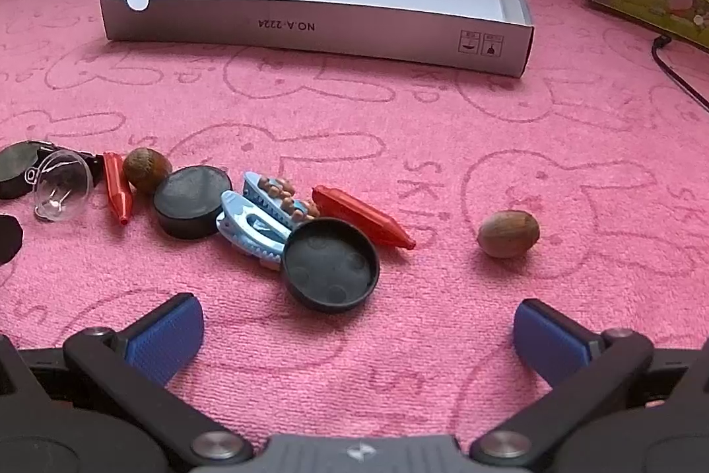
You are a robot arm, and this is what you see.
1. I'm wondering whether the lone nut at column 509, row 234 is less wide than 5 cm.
Yep.
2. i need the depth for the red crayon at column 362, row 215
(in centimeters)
18.2 cm.
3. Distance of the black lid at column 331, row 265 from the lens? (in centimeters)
16.7 cm.
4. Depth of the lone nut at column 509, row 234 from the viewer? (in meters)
0.173 m.
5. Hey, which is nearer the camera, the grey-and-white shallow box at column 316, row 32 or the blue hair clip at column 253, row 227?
The blue hair clip.
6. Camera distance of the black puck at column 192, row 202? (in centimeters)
18.6 cm.
